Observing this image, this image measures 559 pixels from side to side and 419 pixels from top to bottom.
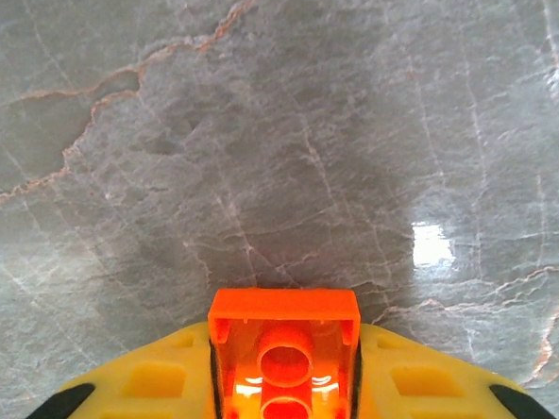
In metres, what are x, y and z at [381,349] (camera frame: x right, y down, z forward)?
(0.021, 0.029, 0.076)

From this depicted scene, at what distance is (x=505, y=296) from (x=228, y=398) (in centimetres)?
7.0

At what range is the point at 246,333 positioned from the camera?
84 mm

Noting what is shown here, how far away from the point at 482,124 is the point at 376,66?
0.025m

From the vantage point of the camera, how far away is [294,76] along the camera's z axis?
2.87 inches

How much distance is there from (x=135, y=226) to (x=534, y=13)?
9.3cm

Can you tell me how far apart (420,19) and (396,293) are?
6.1 cm

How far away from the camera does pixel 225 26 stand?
0.070 metres

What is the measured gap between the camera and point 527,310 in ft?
0.296

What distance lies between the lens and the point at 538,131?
0.244 ft

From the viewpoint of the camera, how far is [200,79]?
7.4 cm

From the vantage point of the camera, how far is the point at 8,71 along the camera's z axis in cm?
7.5

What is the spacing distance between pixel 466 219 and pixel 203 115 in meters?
0.062

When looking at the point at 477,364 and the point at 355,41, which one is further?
the point at 477,364

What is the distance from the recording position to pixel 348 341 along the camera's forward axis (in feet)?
0.251

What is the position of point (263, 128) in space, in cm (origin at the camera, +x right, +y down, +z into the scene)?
(-0.3, -1.7, 7.7)

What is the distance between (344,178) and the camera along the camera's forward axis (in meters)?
0.080

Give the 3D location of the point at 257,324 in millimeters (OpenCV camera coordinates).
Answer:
(-5, 26, 84)

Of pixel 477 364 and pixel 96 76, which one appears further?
pixel 477 364

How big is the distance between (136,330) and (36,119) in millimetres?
56
